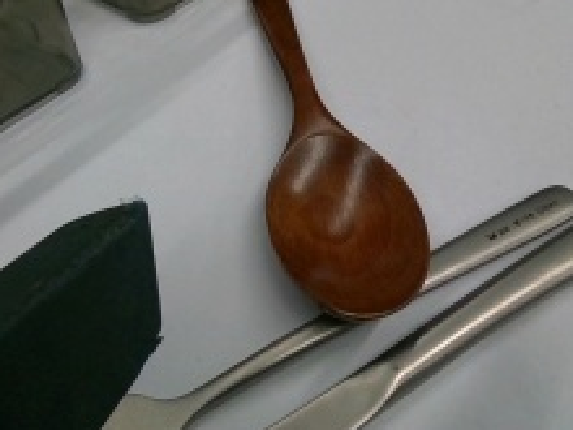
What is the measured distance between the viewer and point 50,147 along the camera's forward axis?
192mm

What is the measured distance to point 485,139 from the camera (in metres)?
0.190

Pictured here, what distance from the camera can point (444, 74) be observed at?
8.29 inches

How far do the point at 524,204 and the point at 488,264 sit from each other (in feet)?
0.086

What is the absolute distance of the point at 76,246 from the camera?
7.3cm

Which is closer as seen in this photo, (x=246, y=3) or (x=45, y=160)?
(x=45, y=160)

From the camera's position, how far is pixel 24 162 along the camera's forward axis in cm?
18.8

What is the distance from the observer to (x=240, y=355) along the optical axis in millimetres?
147

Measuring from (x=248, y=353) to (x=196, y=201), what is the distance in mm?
51

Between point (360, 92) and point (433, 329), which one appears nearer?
point (433, 329)

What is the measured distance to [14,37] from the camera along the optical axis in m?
0.183

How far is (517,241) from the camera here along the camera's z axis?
160mm

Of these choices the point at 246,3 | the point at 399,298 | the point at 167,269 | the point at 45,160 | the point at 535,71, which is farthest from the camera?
the point at 246,3

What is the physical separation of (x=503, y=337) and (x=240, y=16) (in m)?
0.163

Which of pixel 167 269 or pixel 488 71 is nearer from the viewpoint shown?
pixel 167 269

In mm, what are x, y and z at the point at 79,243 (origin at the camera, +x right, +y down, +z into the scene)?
(-24, 3, 73)

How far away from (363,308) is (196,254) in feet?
0.178

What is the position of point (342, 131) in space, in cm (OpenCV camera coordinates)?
(1.8, -2.6, 17.3)

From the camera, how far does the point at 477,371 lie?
5.53 inches

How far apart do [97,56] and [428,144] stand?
12.6cm

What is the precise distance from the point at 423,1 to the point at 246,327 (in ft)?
0.551

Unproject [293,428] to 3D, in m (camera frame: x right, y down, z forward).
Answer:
(0.002, 0.049, 0.134)

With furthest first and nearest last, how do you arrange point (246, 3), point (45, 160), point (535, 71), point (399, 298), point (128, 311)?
point (246, 3), point (535, 71), point (45, 160), point (399, 298), point (128, 311)
